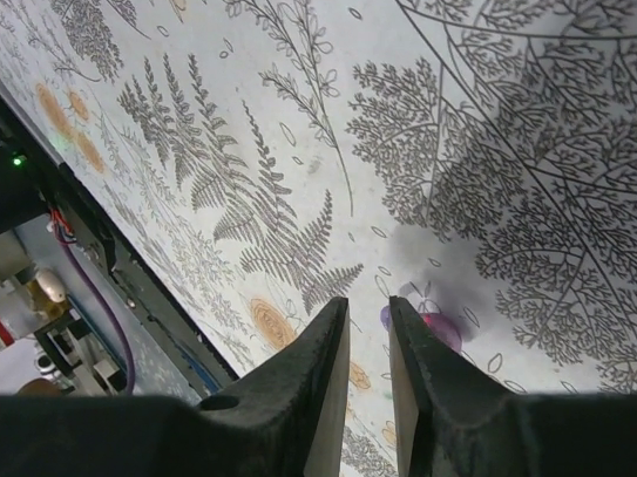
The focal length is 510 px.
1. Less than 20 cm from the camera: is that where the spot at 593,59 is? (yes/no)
Yes
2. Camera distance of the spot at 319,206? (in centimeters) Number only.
17.6
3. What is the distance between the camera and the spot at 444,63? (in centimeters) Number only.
11.0
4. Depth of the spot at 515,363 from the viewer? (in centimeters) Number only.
14.2
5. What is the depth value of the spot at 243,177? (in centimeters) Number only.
20.5
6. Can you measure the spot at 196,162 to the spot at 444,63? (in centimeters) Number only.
14.5
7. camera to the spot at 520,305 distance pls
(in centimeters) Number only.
13.0
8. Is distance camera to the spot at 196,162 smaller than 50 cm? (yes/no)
Yes
